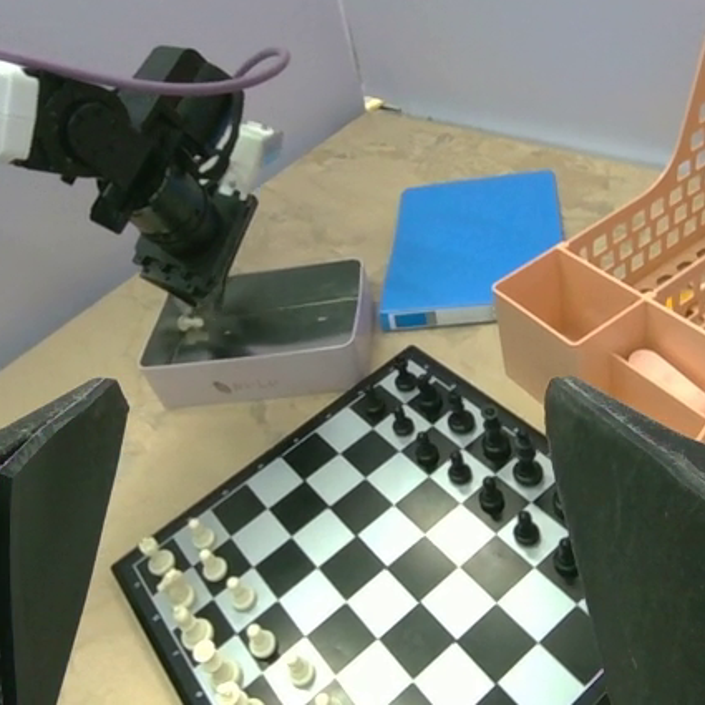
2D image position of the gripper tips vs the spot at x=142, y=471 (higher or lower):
higher
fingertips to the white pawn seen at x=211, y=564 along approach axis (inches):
3.5
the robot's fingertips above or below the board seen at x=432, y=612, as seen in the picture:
above
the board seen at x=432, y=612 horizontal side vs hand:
right
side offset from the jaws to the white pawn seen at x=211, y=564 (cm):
left 8.3
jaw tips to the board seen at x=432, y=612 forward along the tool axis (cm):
4.6
